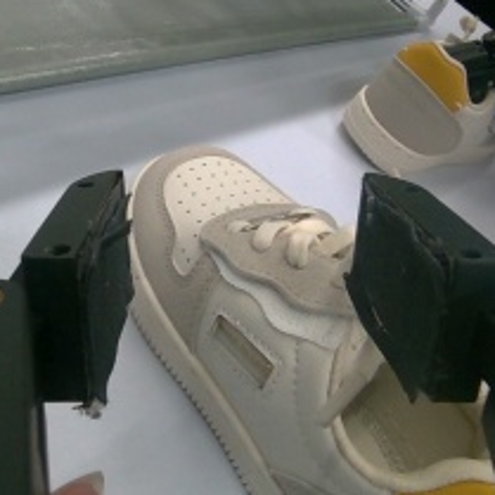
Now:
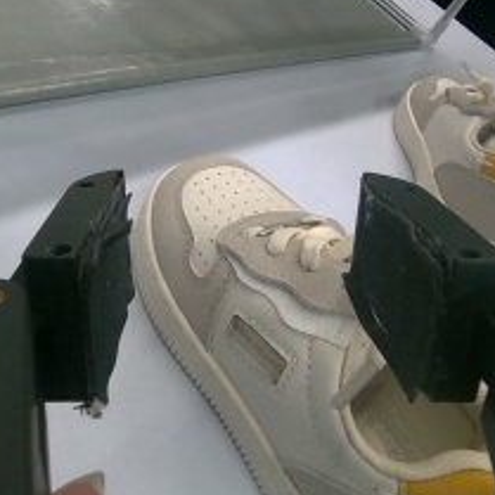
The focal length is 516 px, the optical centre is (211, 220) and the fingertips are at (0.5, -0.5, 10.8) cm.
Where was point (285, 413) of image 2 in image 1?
[272, 419]
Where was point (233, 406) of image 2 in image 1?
[219, 410]
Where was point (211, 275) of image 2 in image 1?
[194, 273]
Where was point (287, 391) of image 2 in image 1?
[274, 397]
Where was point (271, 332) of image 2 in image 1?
[256, 334]
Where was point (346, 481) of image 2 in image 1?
[337, 493]
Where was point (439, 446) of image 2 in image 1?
[436, 453]
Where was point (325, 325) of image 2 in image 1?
[313, 326]
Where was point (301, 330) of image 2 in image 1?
[289, 332]
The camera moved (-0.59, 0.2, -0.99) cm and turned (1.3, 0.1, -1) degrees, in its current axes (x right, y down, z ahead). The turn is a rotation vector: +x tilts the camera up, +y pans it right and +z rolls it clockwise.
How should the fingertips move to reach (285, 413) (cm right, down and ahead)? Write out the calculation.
In image 1: (272, 419)
Lens distortion: small
Corrected for the turn = (272, 419) rotated by (-1.3, -0.1, 1) degrees = (268, 434)
Parallax in y = 434 − 413 = 21 px
Pixels from centre = 434 − 220 = 214 px
Depth = (focal length × move down − pixels from centre × move ahead) ÷ parallax = (516 × 0.2 − 214 × (-0.99)) ÷ 21 = (103.2 − (-211.86)) ÷ 21 = 315.06 ÷ 21 = 15.0 cm
Right of the camera = (x − centre x) × depth ÷ focal length = (285 − 211) × 15.0 ÷ 516 = 2.2 cm
Down from the camera = (y − centre y) × depth ÷ focal length = (413 − 220) × 15.0 ÷ 516 = 5.6 cm
Offset = (right, down, depth) − fingertips = (2.2, 5.6, 15.0) − (0.5, -0.5, 10.8) = (1.7, 6.1, 4.2) cm
Between the fingers? no
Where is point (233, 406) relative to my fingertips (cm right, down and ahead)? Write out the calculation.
In image 1: (219, 410)
Lens distortion: small
Corrected for the turn = (219, 410) rotated by (-1.3, -0.1, 1) degrees = (215, 424)
Parallax in x = 215 − 233 = -18 px
Pixels from centre = 215 − 211 = 4 px
Depth = (focal length × move right − pixels from centre × move ahead) ÷ parallax = (516 × (-0.59) − 4 × (-0.99)) ÷ (-18) = (-304.44 − (-3.96)) ÷ (-18) = -300.48 ÷ (-18) = 16.7 cm
Right of the camera = (x − centre x) × depth ÷ focal length = (233 − 211) × 16.7 ÷ 516 = 0.7 cm
Down from the camera = (y − centre y) × depth ÷ focal length = (406 − 220) × 16.7 ÷ 516 = 6.0 cm
Offset = (right, down, depth) − fingertips = (0.7, 6.0, 16.7) − (0.5, -0.5, 10.8) = (0.2, 6.5, 5.9) cm
Between the fingers? no
